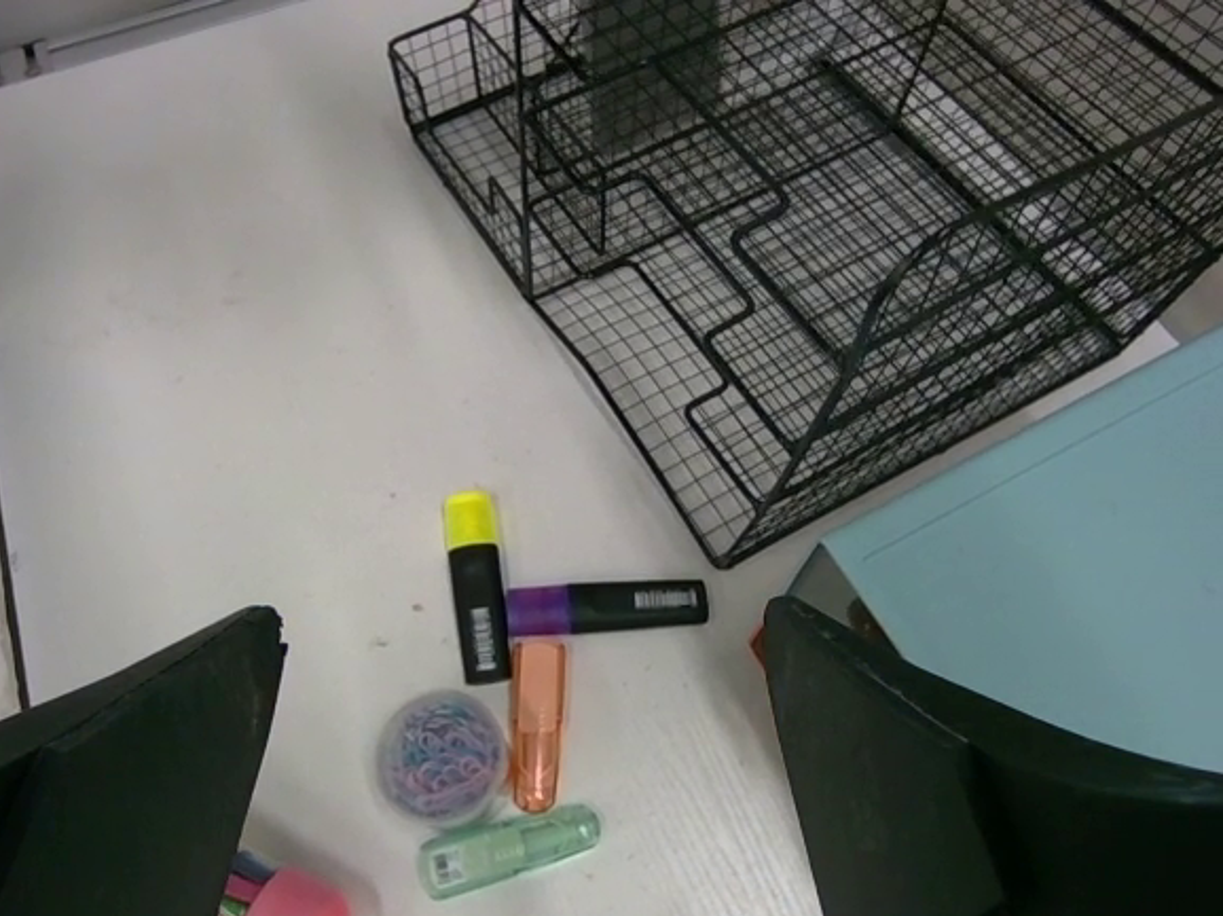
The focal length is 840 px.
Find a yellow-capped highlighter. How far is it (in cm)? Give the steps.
Position in the image: (468, 513)
Edge pixels: (466, 491), (488, 683)
Size in pixels = sqrt((488 - 466)^2 + (683 - 491)^2) = 193 px
Physical size: about 10.5 cm
Distance from the camera = focal length * physical size / size in pixels = 840 * 10.5 / 193 = 45.7 cm
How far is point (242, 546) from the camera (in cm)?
46.7
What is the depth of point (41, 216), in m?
0.577
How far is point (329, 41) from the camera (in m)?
0.646
